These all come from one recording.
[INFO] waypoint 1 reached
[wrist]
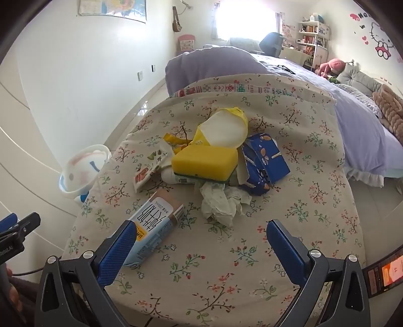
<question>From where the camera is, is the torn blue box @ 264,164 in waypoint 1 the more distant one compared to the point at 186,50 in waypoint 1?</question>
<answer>no</answer>
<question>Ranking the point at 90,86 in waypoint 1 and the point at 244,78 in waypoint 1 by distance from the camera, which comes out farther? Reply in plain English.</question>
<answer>It would be the point at 90,86 in waypoint 1.</answer>
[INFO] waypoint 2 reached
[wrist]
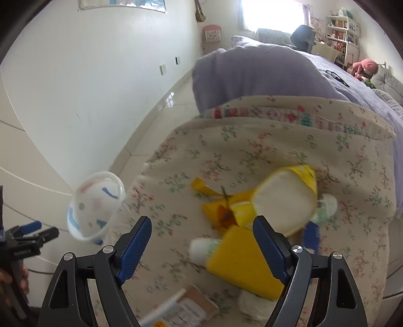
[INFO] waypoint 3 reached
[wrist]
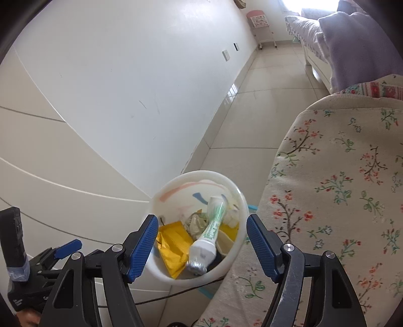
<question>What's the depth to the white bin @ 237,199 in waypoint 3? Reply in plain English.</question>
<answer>8.1 inches from the camera.</answer>
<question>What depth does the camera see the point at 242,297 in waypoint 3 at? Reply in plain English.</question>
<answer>It's 4.7 inches away.</answer>
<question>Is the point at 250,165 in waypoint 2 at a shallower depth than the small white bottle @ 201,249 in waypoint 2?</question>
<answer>no</answer>
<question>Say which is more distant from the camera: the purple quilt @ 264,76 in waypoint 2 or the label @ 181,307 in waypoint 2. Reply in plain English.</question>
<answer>The purple quilt.</answer>
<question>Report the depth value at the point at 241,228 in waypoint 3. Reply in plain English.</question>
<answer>6.9 inches.</answer>
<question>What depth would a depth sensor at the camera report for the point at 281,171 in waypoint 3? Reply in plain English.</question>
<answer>7.1 inches or so.</answer>
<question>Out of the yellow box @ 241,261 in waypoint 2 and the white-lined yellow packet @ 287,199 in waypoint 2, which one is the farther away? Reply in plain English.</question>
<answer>The white-lined yellow packet, by depth.</answer>
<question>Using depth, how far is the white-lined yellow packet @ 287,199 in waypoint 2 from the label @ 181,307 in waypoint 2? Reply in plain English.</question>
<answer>That's roughly 7.0 inches.</answer>
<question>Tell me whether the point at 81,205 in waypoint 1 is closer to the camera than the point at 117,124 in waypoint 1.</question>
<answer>yes</answer>
